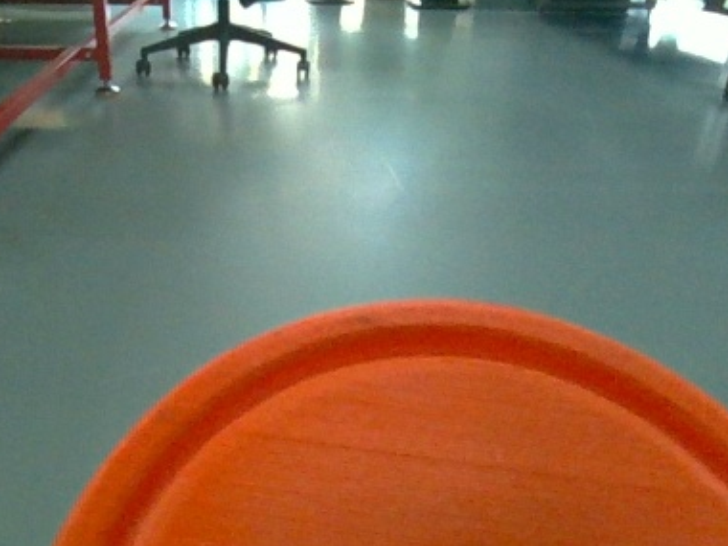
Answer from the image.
**What's the distance from my viewpoint to the surface at <682, 416>, in centimetres? Roughly is fine.**
~8cm

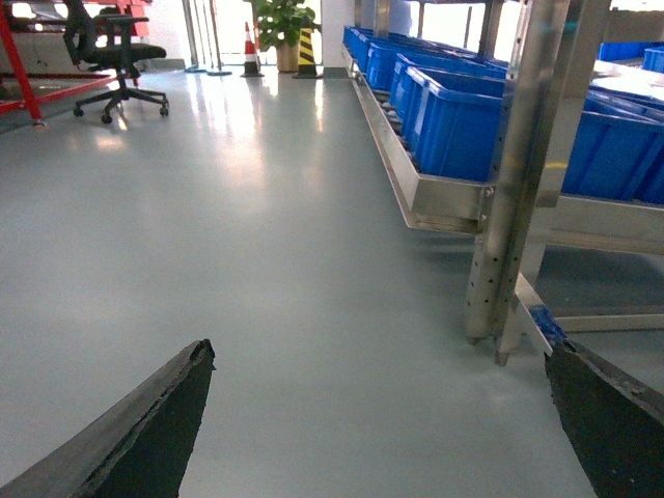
**What's the distance from my viewpoint to the perforated steel post seen at <514, 187>, in centimetres? Roughly is fine.**
~72cm

